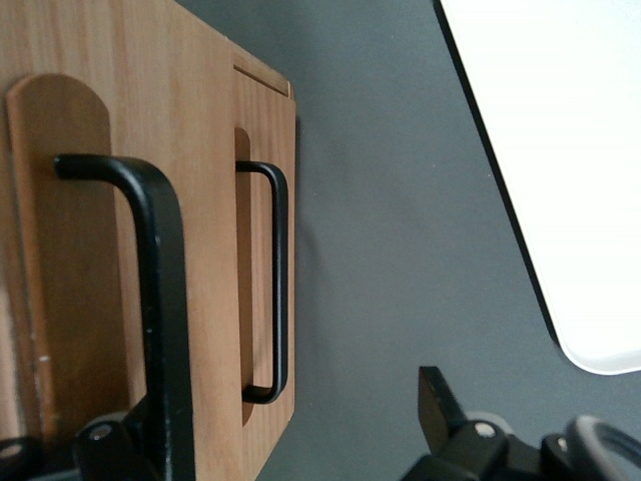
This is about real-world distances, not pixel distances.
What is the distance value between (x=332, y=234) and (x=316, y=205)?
0.104ft

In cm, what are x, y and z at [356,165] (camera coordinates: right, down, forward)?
(2.9, -7.0, 36.0)

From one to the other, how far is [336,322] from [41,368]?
11.85 inches

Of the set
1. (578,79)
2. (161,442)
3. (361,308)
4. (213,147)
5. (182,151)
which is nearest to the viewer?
(161,442)

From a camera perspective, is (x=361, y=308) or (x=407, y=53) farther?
(x=361, y=308)

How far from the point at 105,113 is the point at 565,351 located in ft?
1.251

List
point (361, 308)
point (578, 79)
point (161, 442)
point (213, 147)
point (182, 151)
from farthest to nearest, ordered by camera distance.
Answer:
point (361, 308), point (578, 79), point (213, 147), point (182, 151), point (161, 442)

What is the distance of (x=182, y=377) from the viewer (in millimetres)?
118

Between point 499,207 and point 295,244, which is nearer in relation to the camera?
point 499,207

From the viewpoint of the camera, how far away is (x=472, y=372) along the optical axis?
0.365 m

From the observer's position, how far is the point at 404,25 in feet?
1.074

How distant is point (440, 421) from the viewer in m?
0.110

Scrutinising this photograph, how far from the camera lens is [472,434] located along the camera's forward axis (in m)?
0.094

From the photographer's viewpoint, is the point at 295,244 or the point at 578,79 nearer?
the point at 578,79

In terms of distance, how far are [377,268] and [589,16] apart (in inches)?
10.31

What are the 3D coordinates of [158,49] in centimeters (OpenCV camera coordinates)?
(-7.1, -8.1, 16.3)

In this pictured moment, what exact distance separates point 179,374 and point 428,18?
0.333 meters

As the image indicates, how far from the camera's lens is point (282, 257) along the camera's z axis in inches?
10.09

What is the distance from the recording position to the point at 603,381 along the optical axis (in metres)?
0.336

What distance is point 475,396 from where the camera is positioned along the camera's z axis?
0.368 m

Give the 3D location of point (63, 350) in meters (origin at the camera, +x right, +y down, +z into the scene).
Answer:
(-0.080, 0.033, 0.116)

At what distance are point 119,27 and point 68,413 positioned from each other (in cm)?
13.4

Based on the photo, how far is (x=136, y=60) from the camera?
0.491 feet
